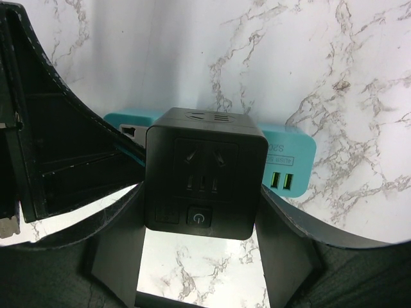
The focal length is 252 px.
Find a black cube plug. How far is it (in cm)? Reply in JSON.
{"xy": [203, 170], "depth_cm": 12.3}
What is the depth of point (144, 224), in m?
0.131
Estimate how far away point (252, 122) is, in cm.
14.5
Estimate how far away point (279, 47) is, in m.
0.199
